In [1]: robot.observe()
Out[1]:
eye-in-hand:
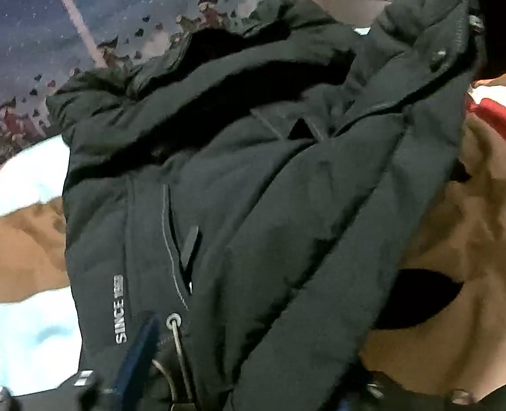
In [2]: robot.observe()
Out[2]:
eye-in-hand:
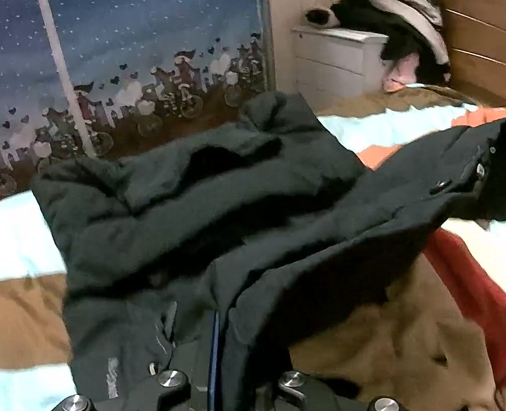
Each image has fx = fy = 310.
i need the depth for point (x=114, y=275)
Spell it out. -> thirty-one centimetres
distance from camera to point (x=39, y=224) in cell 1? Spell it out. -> thirty centimetres
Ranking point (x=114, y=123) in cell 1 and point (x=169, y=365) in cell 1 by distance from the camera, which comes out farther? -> point (x=114, y=123) in cell 1
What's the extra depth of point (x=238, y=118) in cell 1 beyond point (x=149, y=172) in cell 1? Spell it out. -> five centimetres
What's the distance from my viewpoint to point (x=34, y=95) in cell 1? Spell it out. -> seventy-four centimetres
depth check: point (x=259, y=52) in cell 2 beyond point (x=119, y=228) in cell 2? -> yep
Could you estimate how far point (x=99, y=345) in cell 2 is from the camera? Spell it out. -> twenty-six centimetres
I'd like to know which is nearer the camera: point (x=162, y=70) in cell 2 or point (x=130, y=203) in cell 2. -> point (x=130, y=203) in cell 2
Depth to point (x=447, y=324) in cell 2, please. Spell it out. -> thirty centimetres
